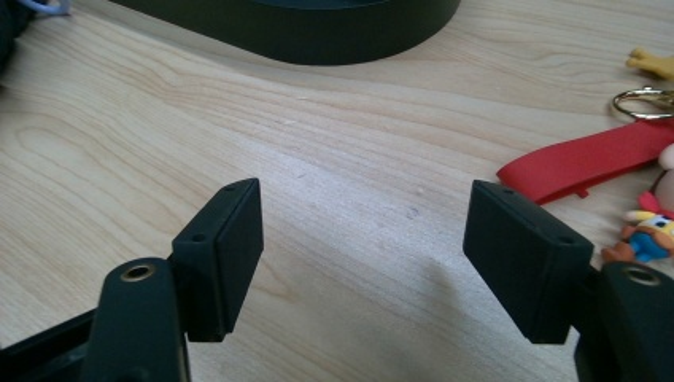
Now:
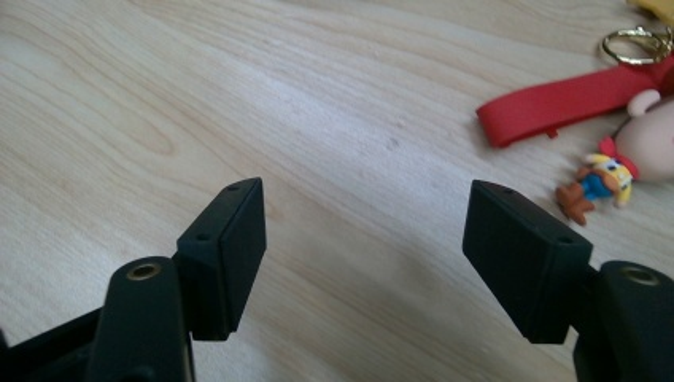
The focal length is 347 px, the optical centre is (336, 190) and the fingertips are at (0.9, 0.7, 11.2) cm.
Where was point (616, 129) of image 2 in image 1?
[652, 184]
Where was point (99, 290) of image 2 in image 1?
out of view
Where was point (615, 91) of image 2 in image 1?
[639, 146]
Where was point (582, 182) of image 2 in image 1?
[630, 242]
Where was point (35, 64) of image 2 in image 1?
[58, 154]
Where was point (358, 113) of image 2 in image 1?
[374, 184]
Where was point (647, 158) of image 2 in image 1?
out of view
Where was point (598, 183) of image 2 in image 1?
[649, 242]
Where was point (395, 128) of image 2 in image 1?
[413, 196]
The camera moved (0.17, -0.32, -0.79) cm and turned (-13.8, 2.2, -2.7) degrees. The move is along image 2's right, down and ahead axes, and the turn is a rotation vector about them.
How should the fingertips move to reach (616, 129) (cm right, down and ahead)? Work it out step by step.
Same point in image 1: (652, 184)
Lens distortion: small
Corrected for the turn = (652, 184) rotated by (13.8, -2.2, 2.7) degrees = (639, 115)
Shift in x = 639 − 616 = 23 px
Pixels from centre = 639 − 336 = 303 px
Depth = (focal length × move right − pixels from centre × move ahead) ÷ shift = (347 × 0.17 − 303 × (-0.79)) ÷ 23 = (58.99 − (-239.37)) ÷ 23 = 298.36 ÷ 23 = 13.0 cm
Right of the camera = (x − centre x) × depth ÷ focal length = (616 − 336) × 13.0 ÷ 347 = 10.5 cm
Down from the camera = (y − centre y) × depth ÷ focal length = (129 − 190) × 13.0 ÷ 347 = -2.3 cm
Offset = (right, down, depth) − fingertips = (10.5, -2.3, 13.0) − (0.9, 0.7, 11.2) = (9.6, -3.0, 1.8) cm
Between the fingers? no
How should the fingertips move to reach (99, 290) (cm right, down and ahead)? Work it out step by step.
Same point in image 1: out of view, so can't triangulate
Depth by eye ≈ 12.0 cm
Right of the camera = (x − centre x) × depth ÷ focal length = (99 − 336) × 12.0 ÷ 347 = -8.2 cm
Down from the camera = (y − centre y) × depth ÷ focal length = (290 − 190) × 12.0 ÷ 347 = 3.5 cm
Offset = (right, down, depth) − fingertips = (-8.2, 3.5, 12.0) − (0.9, 0.7, 11.2) = (-9.1, 2.8, 0.8) cm
Between the fingers? no
